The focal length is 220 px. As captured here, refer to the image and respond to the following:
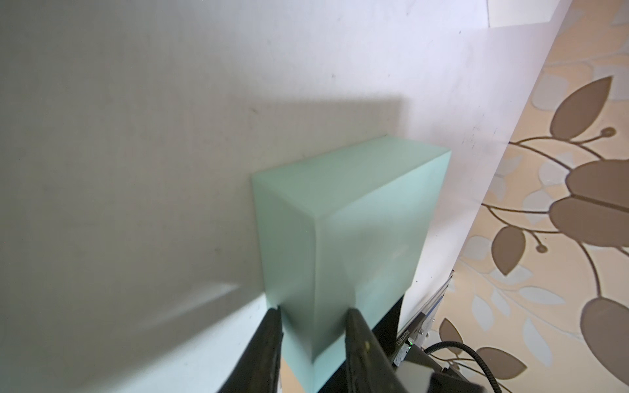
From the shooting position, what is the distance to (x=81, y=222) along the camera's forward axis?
0.171 ft

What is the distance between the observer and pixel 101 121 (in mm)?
48

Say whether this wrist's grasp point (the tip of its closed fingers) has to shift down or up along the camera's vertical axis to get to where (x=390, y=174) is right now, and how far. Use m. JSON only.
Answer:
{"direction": "up", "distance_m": 0.058}

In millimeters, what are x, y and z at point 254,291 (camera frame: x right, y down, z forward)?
(-27, 41, 101)

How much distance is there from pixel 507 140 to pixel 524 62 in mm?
169

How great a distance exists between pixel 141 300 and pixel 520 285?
704 millimetres

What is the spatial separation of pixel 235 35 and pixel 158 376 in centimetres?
11.3

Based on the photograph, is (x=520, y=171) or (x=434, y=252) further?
(x=520, y=171)

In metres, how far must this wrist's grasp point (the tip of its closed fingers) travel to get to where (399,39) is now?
0.124

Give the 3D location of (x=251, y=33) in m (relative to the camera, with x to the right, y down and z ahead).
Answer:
(-0.017, -0.042, 0.061)

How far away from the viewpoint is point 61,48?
0.041 metres

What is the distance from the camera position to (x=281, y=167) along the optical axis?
8.3cm

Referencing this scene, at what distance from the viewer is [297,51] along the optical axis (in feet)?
0.232

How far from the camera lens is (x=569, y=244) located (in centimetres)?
44.5

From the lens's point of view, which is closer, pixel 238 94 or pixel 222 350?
pixel 238 94

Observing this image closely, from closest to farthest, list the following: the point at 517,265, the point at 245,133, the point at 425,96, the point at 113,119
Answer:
the point at 113,119 < the point at 245,133 < the point at 425,96 < the point at 517,265

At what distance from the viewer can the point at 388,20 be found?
3.63 inches

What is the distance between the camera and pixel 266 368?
2.59 inches

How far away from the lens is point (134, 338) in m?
0.071

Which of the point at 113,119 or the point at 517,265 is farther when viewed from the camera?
the point at 517,265

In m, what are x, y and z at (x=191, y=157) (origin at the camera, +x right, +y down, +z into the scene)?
(-0.035, -0.010, 0.063)

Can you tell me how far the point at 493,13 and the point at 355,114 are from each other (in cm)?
15.3

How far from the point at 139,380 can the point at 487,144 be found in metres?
0.424

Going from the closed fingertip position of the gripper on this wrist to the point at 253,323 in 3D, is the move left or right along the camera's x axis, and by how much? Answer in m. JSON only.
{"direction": "left", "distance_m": 0.030}

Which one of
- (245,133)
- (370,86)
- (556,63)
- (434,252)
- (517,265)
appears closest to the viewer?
(245,133)

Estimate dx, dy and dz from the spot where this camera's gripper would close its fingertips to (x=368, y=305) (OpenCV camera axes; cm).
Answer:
(2.6, 0.0, 1.1)
